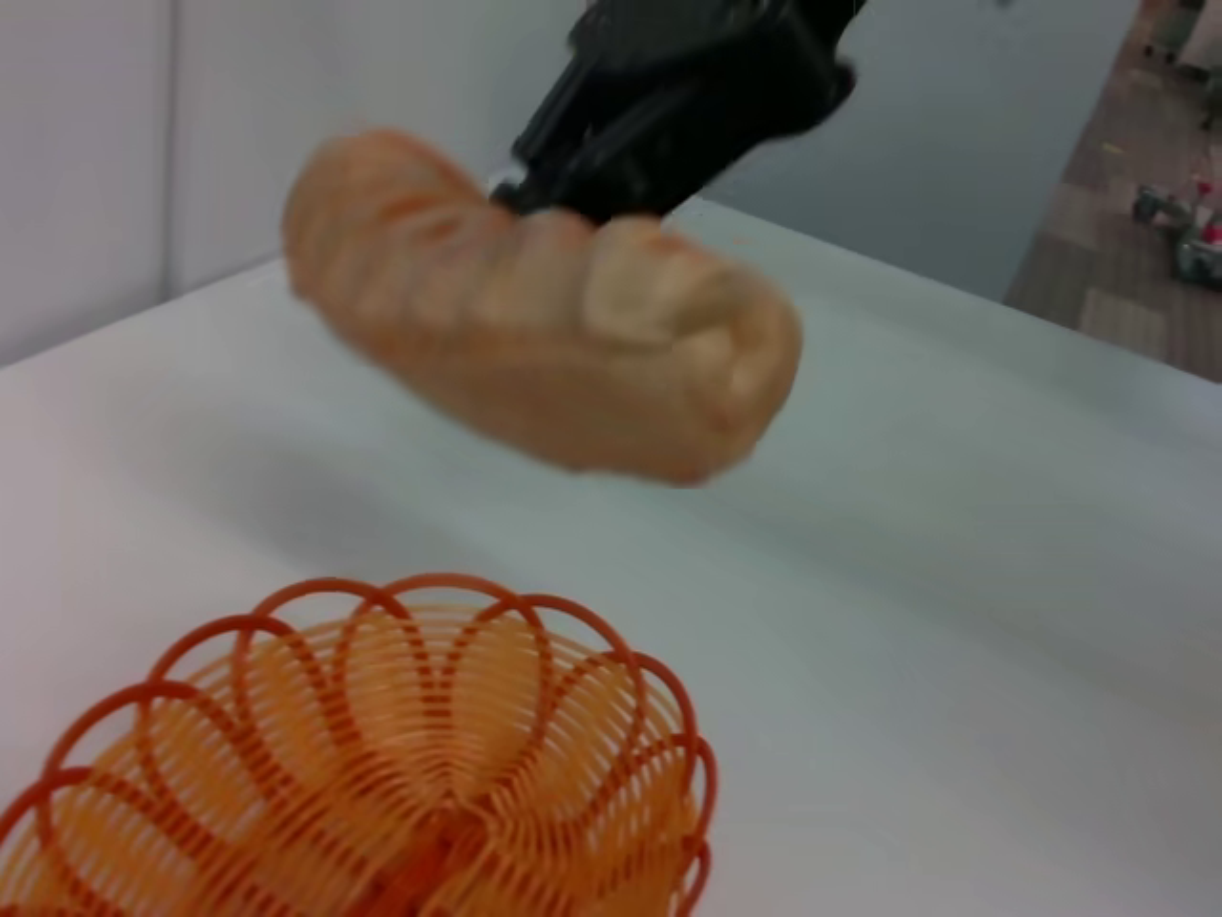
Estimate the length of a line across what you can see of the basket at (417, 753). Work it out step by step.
Real size ≈ 14.5 cm
Opposite edges: (56, 746), (707, 746)
Size in pixels = 707 − 56 = 651 px
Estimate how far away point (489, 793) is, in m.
0.295
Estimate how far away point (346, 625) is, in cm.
30.1
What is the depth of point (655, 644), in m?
0.381
